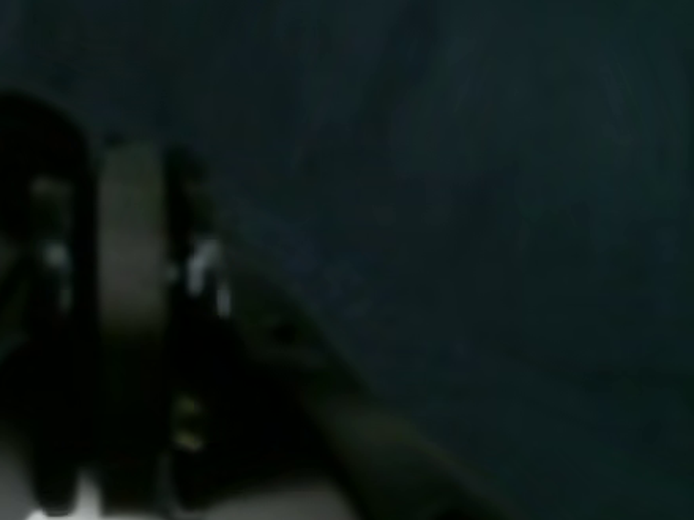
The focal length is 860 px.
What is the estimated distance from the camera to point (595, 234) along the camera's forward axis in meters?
0.250

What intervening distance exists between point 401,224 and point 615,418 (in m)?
0.072

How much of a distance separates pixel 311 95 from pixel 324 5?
0.026 meters

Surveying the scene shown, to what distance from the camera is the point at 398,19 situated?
23.4 centimetres

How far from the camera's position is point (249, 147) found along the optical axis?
20.4 centimetres

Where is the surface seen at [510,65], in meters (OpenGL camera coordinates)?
(0.042, 0.053, -0.249)

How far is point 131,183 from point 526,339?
149 mm

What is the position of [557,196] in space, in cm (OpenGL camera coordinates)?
(5.2, 1.7, -24.6)

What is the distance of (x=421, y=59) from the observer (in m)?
0.235

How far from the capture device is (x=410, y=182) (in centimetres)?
22.4

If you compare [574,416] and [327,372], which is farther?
[574,416]

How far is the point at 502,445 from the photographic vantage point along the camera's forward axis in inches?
8.67

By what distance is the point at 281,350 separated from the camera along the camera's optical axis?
0.273 feet

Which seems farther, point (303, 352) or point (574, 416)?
point (574, 416)

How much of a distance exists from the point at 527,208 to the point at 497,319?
0.031 metres

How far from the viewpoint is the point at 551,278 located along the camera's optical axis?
0.786 ft

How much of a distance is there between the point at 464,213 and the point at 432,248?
14mm

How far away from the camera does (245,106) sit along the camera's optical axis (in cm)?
20.5

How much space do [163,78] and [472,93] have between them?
8.6 cm

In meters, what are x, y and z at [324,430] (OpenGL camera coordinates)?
(-0.002, -0.014, -0.074)
